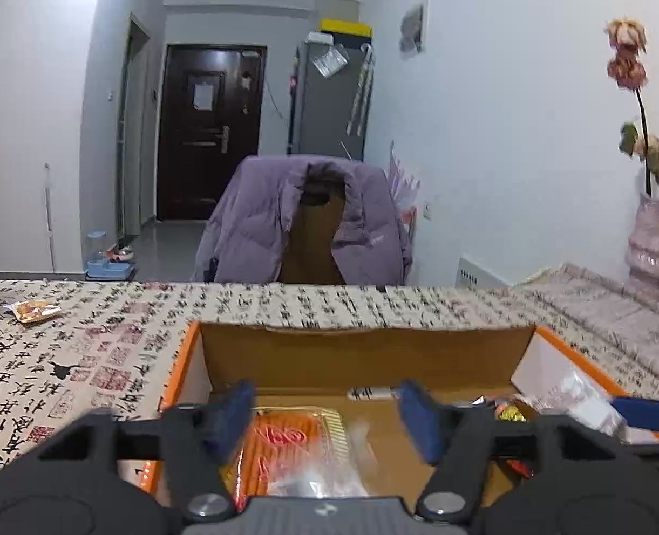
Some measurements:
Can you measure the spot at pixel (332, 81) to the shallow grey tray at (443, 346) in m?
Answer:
I don't see the shallow grey tray anywhere in the frame.
